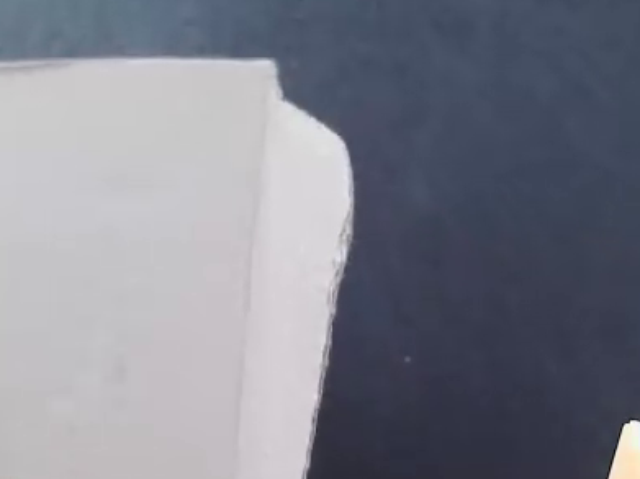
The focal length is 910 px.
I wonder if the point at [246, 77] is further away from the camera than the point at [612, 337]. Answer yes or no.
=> No.
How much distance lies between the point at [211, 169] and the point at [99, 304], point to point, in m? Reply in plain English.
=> The distance is about 0.049 m.
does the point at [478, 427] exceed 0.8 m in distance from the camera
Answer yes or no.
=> No.
